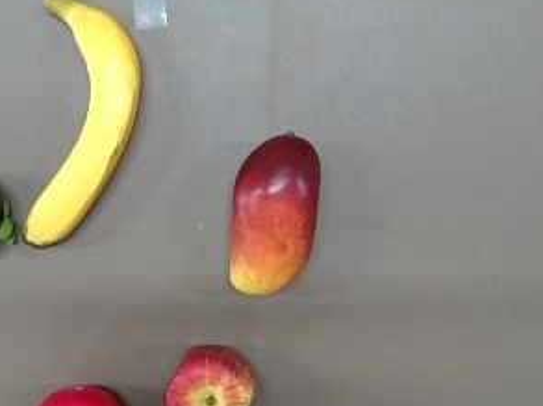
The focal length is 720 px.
Starting your eye at the banana in the image and moving it to the apple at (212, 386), does your gaze move right or left? right
Is it untrue that the banana is not left of the apple? yes
